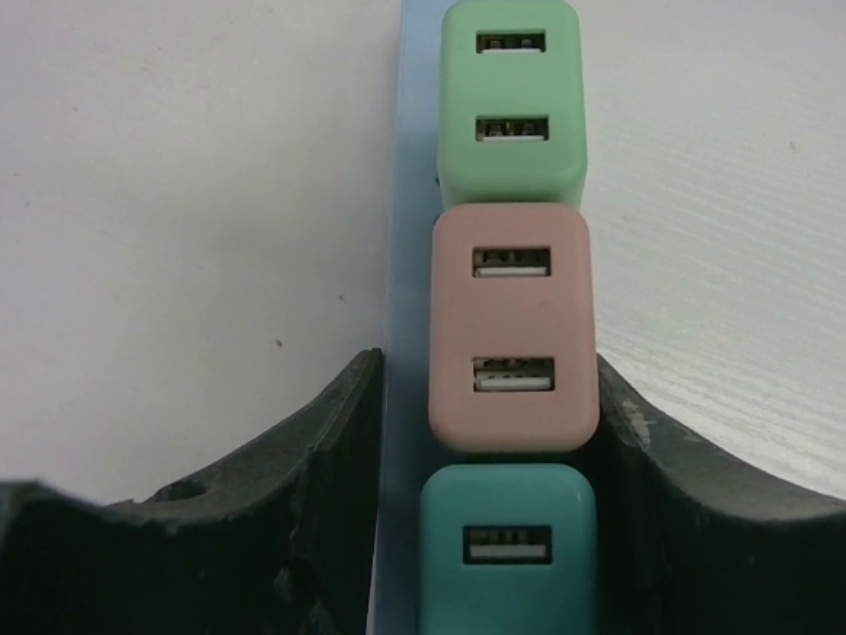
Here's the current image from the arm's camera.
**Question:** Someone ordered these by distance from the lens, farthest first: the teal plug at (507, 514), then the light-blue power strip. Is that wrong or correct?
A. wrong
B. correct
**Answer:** A

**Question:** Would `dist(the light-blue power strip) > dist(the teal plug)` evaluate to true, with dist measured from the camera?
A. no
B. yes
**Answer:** B

